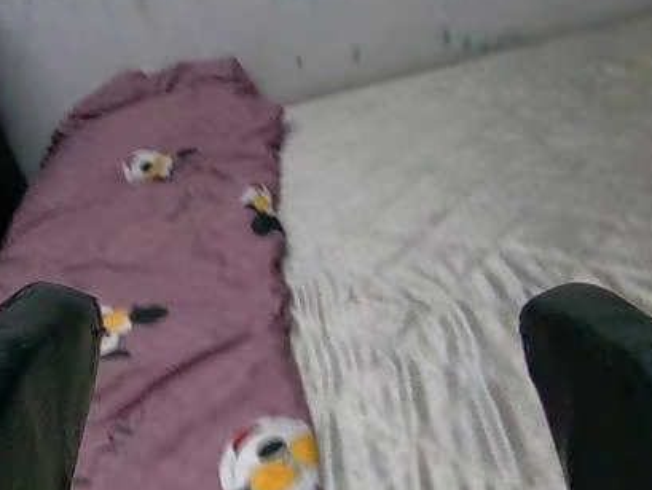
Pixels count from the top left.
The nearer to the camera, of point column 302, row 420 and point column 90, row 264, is point column 302, row 420.
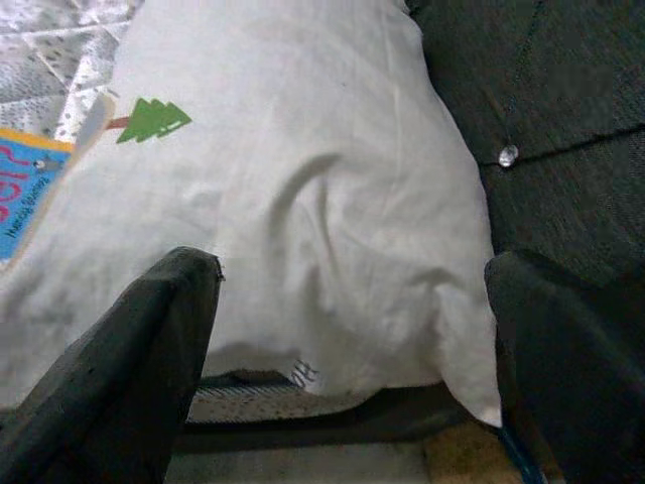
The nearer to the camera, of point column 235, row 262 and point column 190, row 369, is point column 190, row 369.
